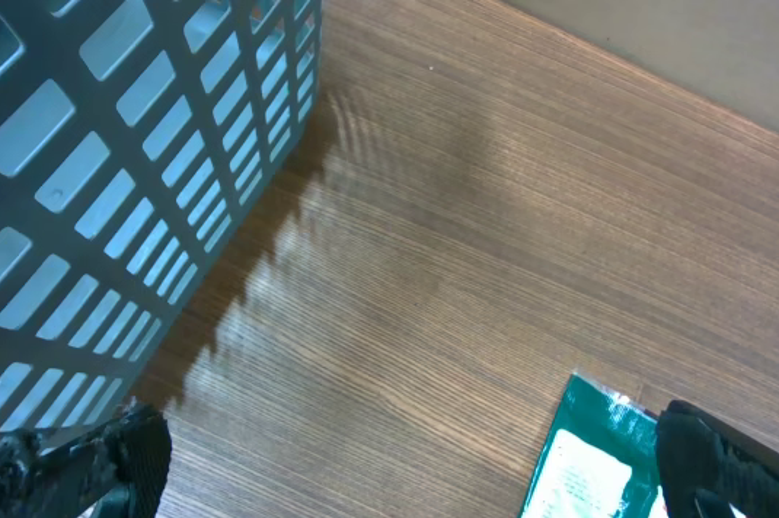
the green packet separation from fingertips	260 mm
